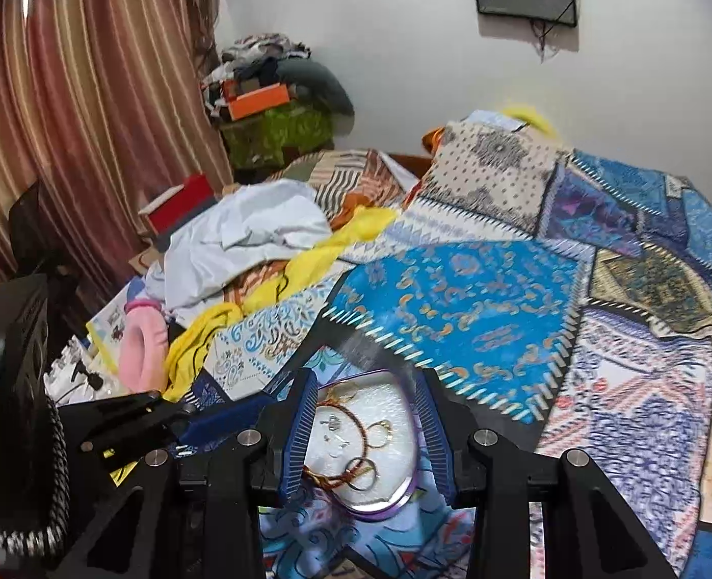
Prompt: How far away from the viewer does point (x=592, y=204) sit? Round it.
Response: About 44 cm.

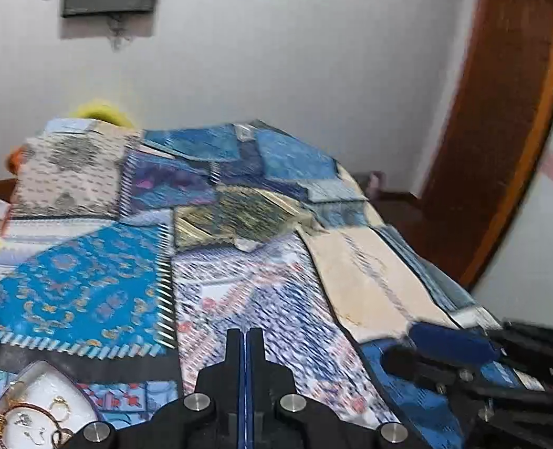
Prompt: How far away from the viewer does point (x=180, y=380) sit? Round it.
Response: About 24 cm.

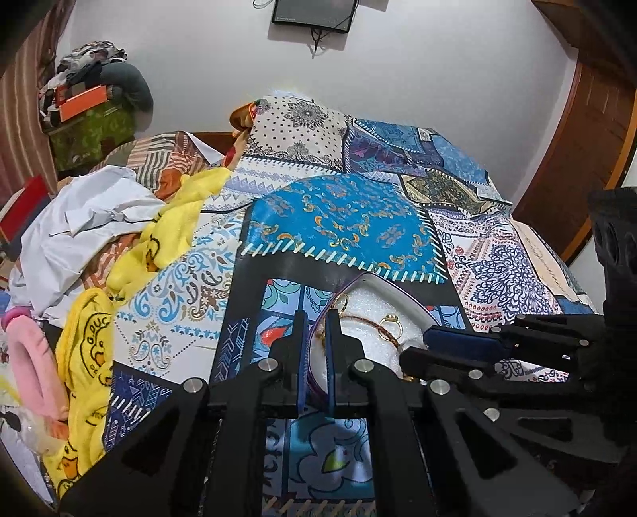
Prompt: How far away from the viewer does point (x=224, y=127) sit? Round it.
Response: About 124 cm.

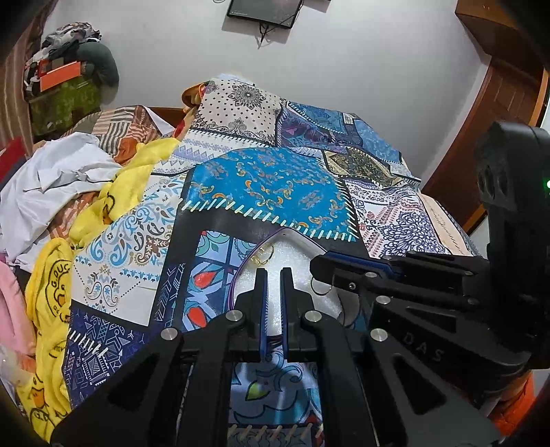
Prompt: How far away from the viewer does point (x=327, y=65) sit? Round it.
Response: About 110 cm.

